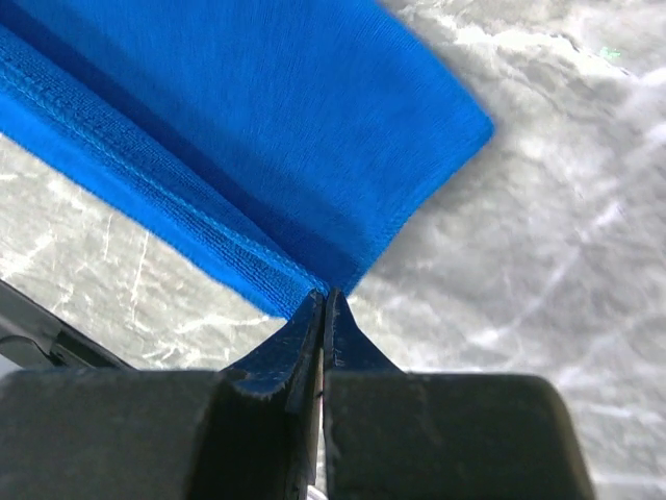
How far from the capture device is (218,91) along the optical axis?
0.150 meters

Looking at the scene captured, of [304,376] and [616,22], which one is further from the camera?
[616,22]

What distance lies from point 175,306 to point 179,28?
157 mm

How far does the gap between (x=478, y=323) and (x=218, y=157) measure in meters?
0.130

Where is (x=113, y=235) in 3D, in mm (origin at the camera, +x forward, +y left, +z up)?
(225, 126, 7)

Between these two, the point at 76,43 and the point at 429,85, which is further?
the point at 76,43

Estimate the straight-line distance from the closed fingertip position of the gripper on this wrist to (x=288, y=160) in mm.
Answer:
54

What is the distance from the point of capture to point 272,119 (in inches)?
5.87

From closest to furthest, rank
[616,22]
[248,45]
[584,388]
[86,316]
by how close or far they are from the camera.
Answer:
[616,22] < [248,45] < [584,388] < [86,316]

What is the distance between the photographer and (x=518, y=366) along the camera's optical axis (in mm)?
185

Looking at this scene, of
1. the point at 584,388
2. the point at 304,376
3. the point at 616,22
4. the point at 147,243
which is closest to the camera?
the point at 304,376

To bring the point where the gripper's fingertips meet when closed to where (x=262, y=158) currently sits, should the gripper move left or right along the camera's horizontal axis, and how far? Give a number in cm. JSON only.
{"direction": "left", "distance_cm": 2.5}

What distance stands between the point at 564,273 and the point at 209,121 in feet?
0.482

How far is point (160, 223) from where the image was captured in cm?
20.2

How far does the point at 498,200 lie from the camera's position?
0.145 m

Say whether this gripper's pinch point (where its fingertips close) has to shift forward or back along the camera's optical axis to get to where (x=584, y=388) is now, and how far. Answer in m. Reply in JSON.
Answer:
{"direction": "forward", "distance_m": 0.031}

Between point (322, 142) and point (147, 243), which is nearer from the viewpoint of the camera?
point (322, 142)

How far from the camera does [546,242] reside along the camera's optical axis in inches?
5.82

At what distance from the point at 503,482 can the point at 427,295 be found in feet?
0.501

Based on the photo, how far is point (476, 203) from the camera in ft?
0.486

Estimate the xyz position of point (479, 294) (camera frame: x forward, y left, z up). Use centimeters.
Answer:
(17.0, -5.7, -1.9)

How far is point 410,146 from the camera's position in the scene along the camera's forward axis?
5.54 inches

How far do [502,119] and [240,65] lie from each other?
90 millimetres

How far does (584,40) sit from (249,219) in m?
0.128

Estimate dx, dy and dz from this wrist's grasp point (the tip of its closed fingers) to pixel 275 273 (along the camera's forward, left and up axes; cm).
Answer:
(1.6, 2.1, 0.8)

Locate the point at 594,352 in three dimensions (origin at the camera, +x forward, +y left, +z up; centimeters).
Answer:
(16.8, -10.5, -4.3)

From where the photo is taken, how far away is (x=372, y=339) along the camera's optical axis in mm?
205
